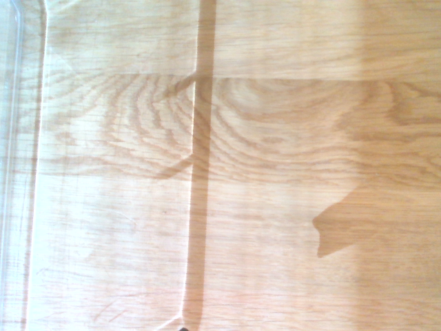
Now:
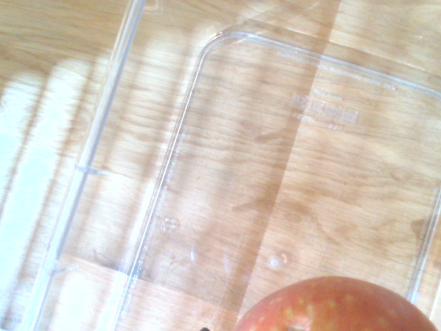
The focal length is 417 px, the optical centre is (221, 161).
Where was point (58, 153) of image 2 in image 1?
out of view
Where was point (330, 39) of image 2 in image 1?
out of view
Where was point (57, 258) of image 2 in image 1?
out of view
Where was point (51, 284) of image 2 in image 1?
out of view
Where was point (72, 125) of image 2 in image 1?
out of view
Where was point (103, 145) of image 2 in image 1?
out of view
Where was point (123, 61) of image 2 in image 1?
out of view
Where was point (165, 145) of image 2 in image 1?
out of view
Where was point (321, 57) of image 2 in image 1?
out of view
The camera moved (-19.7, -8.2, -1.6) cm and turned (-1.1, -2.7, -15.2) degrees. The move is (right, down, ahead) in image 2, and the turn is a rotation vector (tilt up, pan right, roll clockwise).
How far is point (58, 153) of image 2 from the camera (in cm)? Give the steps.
In image 1: out of view, so can't triangulate
Depth ≈ 23.8 cm
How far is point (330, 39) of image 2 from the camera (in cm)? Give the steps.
In image 1: out of view, so can't triangulate
Depth ≈ 23.5 cm
